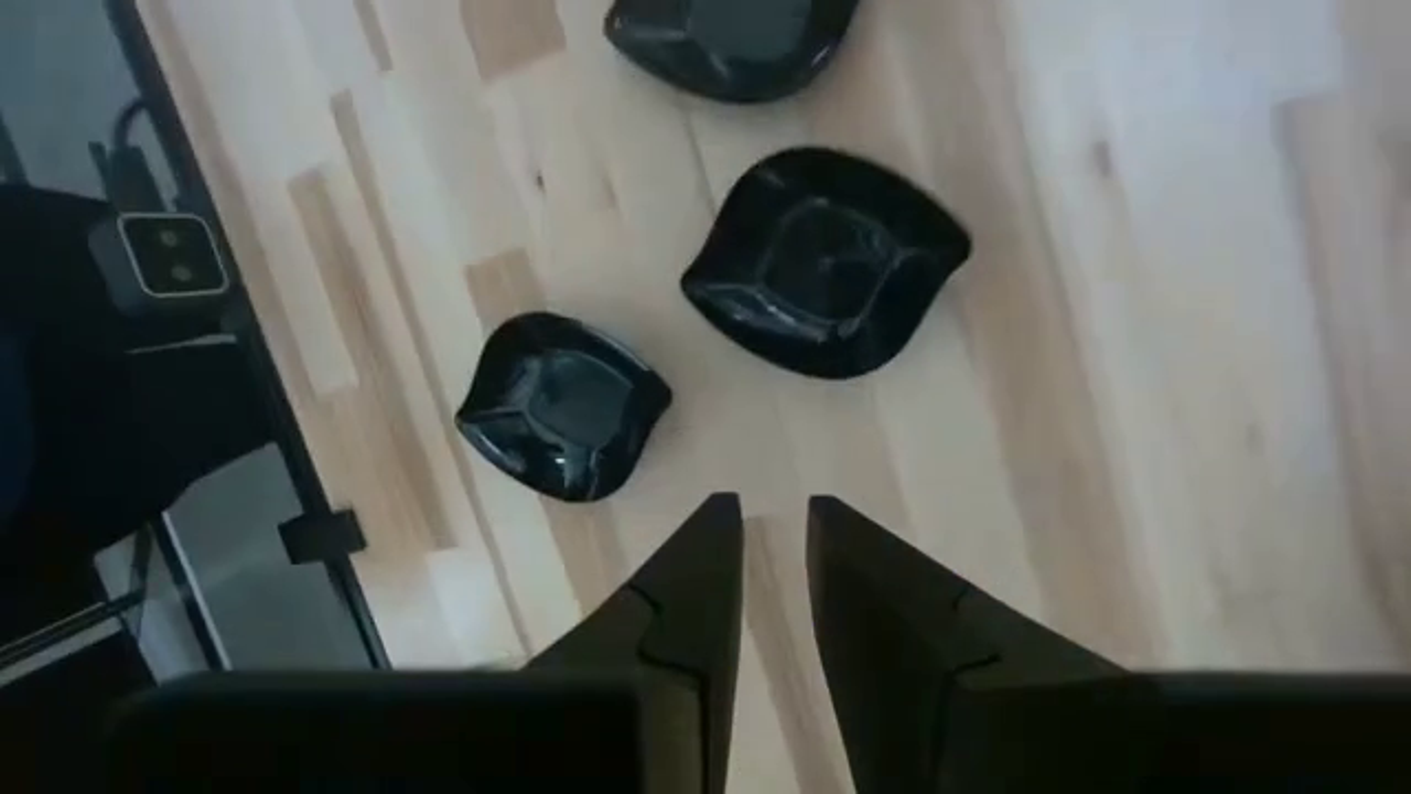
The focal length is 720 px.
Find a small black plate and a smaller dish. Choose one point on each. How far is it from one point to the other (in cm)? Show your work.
Small black plate: pixel (830, 256), depth ≈ 27.0 cm
Smaller dish: pixel (737, 51), depth ≈ 27.2 cm
Difference across the image ≈ 8.6 cm
Depth difference = 27.2 - 27.0 = 0.2 cm
Straight-line distance = sqrt(difference across the image^2 + depth difference^2) = sqrt(8.6^2 + 0.2^2) = 8.6 cm
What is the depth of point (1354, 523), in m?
0.251
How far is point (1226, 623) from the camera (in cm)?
26.9
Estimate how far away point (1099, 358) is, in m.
0.272
